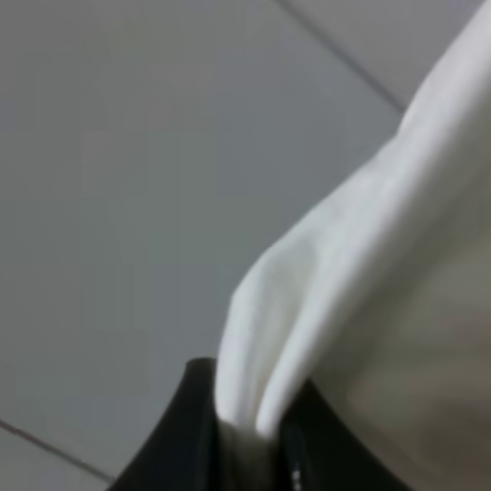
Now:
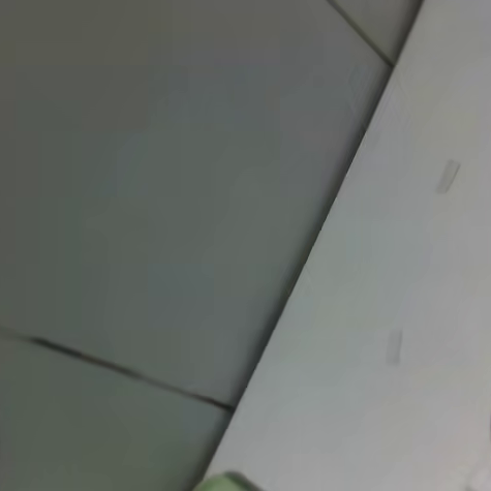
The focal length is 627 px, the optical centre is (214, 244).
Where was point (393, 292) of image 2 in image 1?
out of view
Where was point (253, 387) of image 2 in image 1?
out of view
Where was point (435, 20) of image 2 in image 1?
out of view
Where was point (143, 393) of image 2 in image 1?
out of view
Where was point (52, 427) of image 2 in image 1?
out of view
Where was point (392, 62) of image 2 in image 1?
out of view
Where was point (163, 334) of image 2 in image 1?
out of view
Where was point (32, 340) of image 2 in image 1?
out of view
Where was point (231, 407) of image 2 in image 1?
out of view
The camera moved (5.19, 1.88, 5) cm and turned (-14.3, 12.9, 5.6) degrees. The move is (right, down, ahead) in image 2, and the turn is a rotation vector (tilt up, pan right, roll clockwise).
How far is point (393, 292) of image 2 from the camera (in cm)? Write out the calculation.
Same point in image 1: out of view, so can't triangulate
Depth by eye ≈ 53.0 cm
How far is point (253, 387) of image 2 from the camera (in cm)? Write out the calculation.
Same point in image 1: out of view, so can't triangulate
Depth by eye ≈ 62.3 cm
